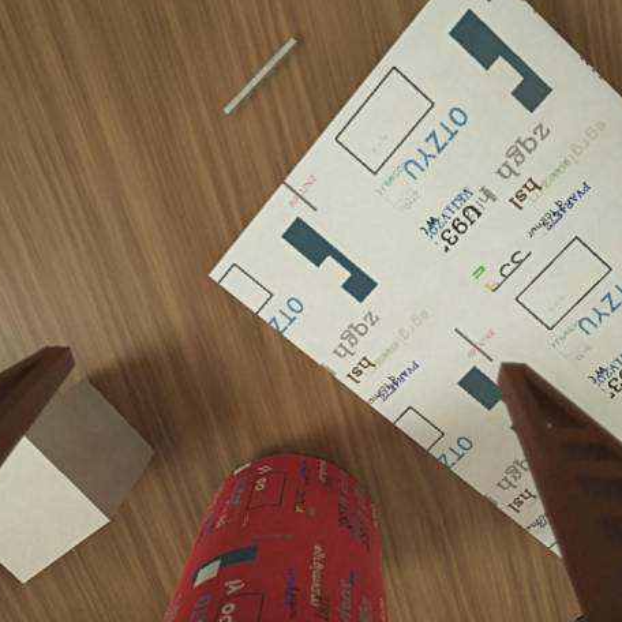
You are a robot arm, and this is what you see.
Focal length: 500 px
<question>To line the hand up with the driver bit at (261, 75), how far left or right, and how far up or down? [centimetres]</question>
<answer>left 2.0 centimetres; up 3.5 centimetres</answer>
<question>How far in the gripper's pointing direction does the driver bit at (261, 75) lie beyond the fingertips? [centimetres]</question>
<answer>about 11.5 centimetres</answer>
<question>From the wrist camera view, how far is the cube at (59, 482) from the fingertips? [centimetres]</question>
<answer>about 12.3 centimetres</answer>
